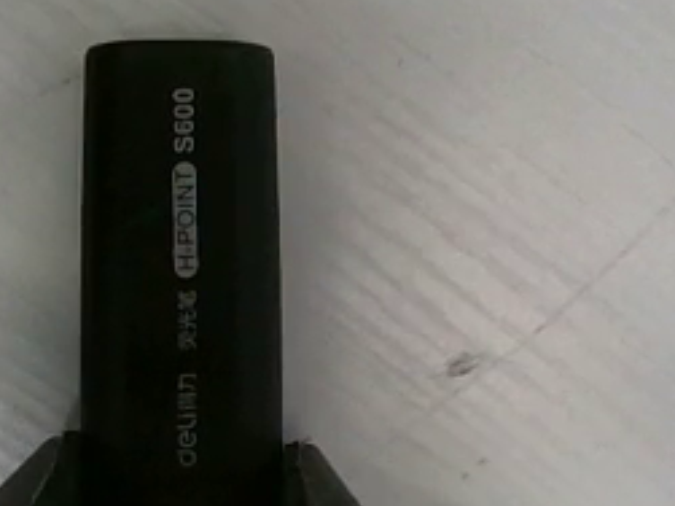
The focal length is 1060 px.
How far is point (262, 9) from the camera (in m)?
0.137
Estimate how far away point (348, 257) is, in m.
0.144
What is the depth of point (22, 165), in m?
0.141
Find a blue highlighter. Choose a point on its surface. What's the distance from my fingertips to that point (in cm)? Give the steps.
Where the fingertips would meet: pixel (184, 467), depth ≈ 14.9 cm
Blue highlighter: pixel (184, 259), depth ≈ 13.0 cm
Forward = object depth − fingertip depth = 13.0 − 14.9 = -1.9 cm
Right of the fingertips ≈ 0.1 cm
Down from the fingertips ≈ -2.8 cm
Straight-line distance = √(forward² + right² + down²) = √((-1.9)² + 0.1² + (-2.8)²) = 3.4 cm
